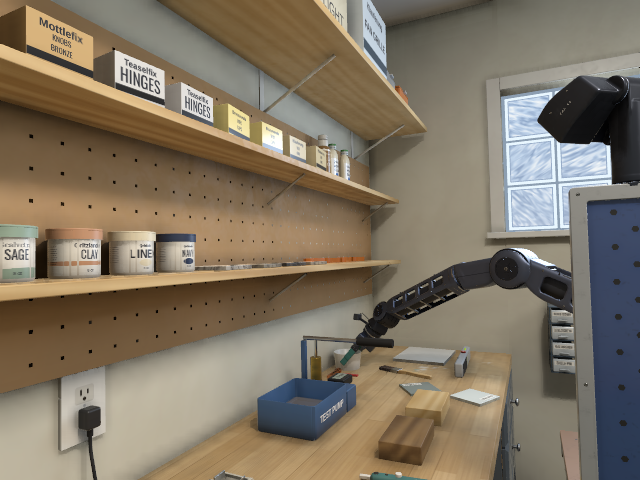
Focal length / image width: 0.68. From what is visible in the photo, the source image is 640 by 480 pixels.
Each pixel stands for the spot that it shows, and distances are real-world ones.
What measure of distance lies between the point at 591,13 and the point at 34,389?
87.33 inches

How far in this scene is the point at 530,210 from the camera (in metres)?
1.93

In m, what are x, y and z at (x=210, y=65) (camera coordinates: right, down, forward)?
(-0.274, -0.436, 1.098)

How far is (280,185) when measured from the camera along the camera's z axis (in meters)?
1.36

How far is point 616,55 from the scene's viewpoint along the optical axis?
174.1cm

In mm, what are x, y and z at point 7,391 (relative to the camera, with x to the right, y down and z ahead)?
(-451, 219, 635)

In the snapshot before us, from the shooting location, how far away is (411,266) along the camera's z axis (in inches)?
81.68

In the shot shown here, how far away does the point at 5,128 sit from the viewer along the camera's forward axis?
0.65 m

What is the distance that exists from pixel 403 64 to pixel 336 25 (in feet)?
3.79

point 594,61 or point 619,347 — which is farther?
point 594,61

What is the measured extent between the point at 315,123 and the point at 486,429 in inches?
44.93

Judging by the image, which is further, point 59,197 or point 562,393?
point 562,393

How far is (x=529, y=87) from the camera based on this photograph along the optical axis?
1890 millimetres

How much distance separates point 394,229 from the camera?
2.11 m

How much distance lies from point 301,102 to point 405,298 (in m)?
0.77

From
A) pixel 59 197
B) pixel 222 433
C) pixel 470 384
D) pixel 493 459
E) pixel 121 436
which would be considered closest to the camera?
pixel 59 197

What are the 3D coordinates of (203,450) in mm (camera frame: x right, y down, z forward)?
(-259, 467, 975)

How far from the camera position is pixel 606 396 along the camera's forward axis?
633 mm

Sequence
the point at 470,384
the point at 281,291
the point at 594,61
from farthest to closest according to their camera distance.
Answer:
the point at 594,61
the point at 470,384
the point at 281,291

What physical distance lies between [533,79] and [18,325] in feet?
6.49

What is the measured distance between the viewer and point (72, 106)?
0.67 meters

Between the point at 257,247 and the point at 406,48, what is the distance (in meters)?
1.42

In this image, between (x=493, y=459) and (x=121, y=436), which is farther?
(x=493, y=459)
